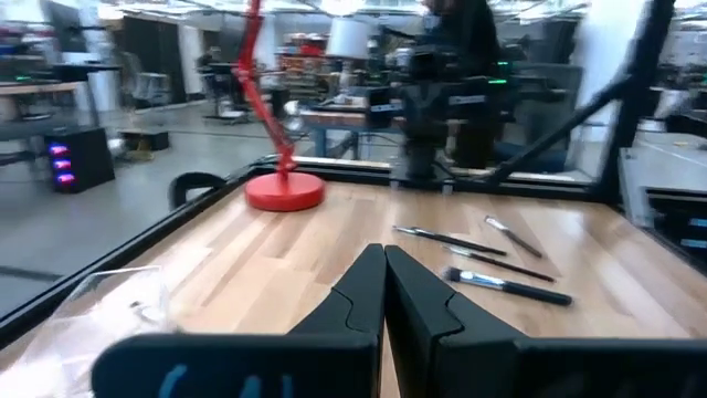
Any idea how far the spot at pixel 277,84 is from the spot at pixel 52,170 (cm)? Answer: Around 313.6 centimeters, point to point.
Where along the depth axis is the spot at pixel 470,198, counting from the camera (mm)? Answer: Depth: 698 millimeters.
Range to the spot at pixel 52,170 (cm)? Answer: Looks like 286.9 centimeters.
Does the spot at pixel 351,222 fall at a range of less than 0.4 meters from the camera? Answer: No
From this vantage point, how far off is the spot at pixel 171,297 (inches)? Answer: The depth is 15.2 inches.
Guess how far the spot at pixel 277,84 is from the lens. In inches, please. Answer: 208.7 inches from the camera.
